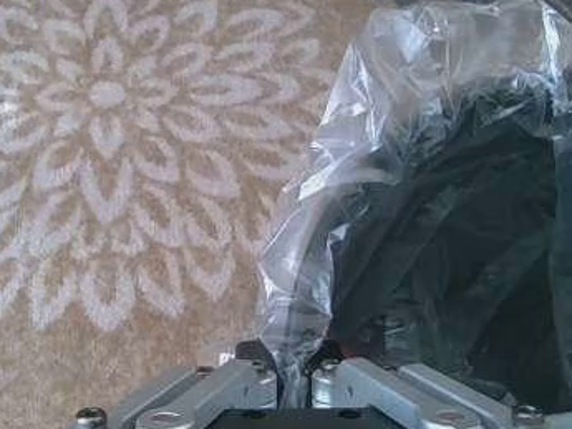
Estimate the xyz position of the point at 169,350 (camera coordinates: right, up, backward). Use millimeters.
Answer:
(-87, -101, -485)

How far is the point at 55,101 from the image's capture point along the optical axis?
572 mm

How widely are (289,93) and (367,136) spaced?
0.438 m

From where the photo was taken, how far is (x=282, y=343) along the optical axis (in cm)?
17.4

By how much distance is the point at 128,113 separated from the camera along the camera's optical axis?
22.72 inches

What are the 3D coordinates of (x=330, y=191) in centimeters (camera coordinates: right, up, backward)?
(1.2, 0.6, -18.0)

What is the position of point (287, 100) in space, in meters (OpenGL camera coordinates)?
(0.001, 0.107, -0.610)

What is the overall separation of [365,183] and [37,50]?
505 mm

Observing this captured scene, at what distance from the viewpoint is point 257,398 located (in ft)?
0.536

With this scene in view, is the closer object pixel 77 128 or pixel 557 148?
pixel 557 148

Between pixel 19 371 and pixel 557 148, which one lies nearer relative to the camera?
pixel 557 148

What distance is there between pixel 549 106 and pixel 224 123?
0.403 m

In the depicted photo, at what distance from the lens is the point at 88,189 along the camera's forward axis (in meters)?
0.536

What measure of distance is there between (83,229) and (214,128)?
0.148 metres

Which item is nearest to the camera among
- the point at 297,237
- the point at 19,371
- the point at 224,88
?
the point at 297,237

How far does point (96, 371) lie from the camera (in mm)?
468

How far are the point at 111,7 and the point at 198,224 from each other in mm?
254

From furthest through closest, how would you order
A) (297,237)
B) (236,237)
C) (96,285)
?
1. (236,237)
2. (96,285)
3. (297,237)

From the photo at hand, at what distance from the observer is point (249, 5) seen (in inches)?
25.94

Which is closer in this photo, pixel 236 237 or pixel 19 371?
pixel 19 371

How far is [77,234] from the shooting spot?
51.6 centimetres

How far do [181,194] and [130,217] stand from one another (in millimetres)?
47

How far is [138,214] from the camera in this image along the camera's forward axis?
53.2 cm
